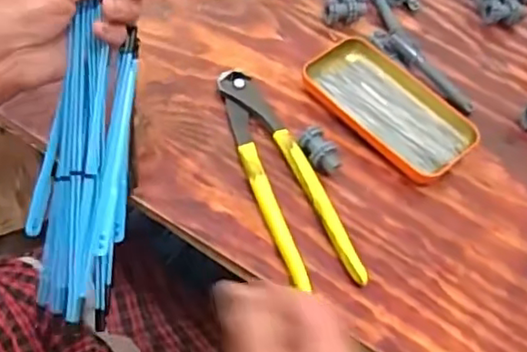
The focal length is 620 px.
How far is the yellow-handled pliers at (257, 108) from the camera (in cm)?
48.4
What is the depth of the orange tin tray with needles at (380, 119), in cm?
52.6
